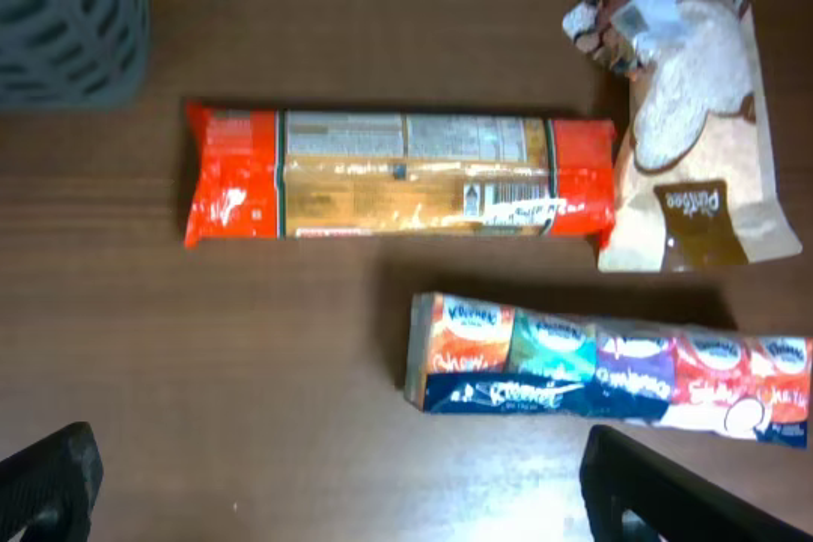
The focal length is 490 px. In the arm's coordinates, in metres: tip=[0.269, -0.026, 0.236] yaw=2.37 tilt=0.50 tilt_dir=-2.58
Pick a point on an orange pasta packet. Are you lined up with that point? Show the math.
Orange pasta packet: pixel (401, 172)
Spot straight below the gripper: (299, 342)
Offset right in the picture ~ 0.064 m
Offset up in the picture ~ 0.112 m
Picture right, in the arm's axes = (cos(yaw), sin(yaw)) = (cos(2.37), sin(2.37)) = (-0.717, 0.697)
Picture up, in the arm's axes = (-sin(yaw), cos(yaw)) = (-0.697, -0.717)
Move = offset right * picture right + offset up * picture up = 0.064 * (-0.717, 0.697) + 0.112 * (-0.697, -0.717) = (-0.124, -0.036) m
Target = tip + move = (0.269, -0.026) + (-0.124, -0.036) = (0.145, -0.062) m
Length of the move = sqrt((-0.124)**2 + (-0.036)**2) = 0.129 m
Lined up (within 0.02 m)? 0.129 >= 0.02, so no
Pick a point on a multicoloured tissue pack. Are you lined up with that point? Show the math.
Multicoloured tissue pack: pixel (612, 369)
Spot straight below the gripper: (299, 342)
Offset right in the picture ~ 0.187 m
Offset up in the picture ~ -0.013 m
Picture right, in the arm's axes = (cos(yaw), sin(yaw)) = (cos(2.37), sin(2.37)) = (-0.717, 0.697)
Picture up, in the arm's axes = (-sin(yaw), cos(yaw)) = (-0.697, -0.717)
Move = offset right * picture right + offset up * picture up = 0.187 * (-0.717, 0.697) + (-0.013) * (-0.697, -0.717) = (-0.125, 0.140) m
Target = tip + move = (0.269, -0.026) + (-0.125, 0.140) = (0.144, 0.114) m
Length of the move = sqrt((-0.125)**2 + 0.140**2) = 0.188 m
Lined up (within 0.02 m)? 0.188 >= 0.02, so no
